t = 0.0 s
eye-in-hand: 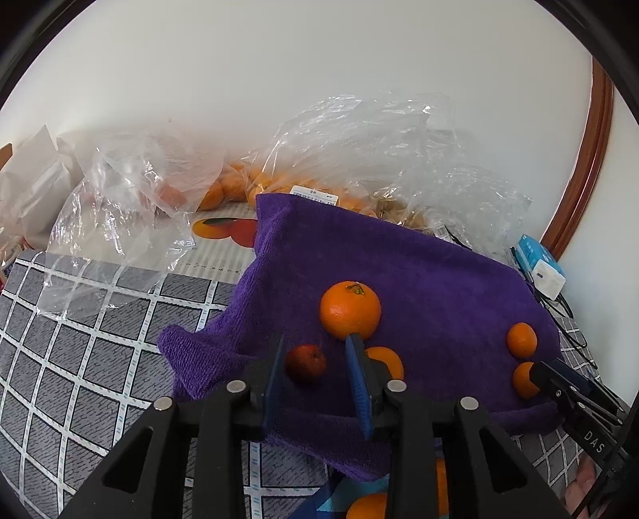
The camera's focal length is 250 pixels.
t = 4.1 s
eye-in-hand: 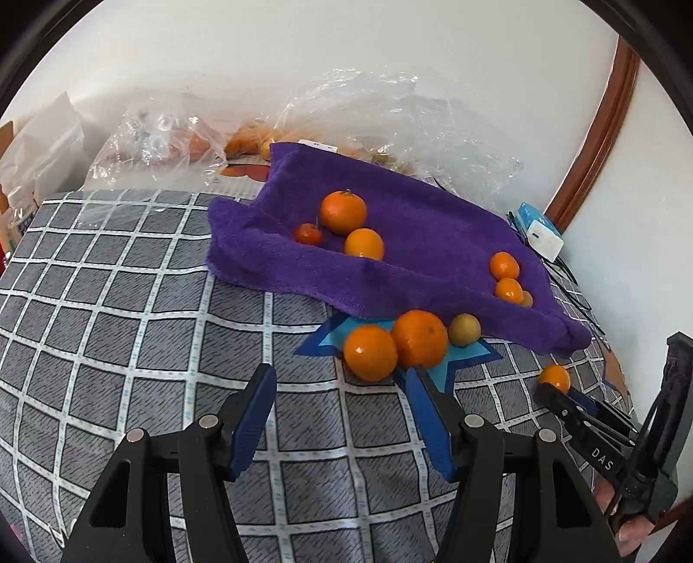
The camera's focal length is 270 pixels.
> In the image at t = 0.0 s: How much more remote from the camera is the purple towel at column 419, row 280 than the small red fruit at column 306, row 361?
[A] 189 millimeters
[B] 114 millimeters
[B]
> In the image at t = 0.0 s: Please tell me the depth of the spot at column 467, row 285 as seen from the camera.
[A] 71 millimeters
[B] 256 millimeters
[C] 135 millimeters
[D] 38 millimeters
[B]
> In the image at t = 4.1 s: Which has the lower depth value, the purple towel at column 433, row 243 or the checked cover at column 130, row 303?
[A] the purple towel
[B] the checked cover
[B]
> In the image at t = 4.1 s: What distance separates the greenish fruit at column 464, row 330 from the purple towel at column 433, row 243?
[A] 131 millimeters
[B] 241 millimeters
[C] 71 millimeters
[A]
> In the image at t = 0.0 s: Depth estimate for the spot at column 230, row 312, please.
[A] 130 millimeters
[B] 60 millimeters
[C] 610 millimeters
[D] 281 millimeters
[A]
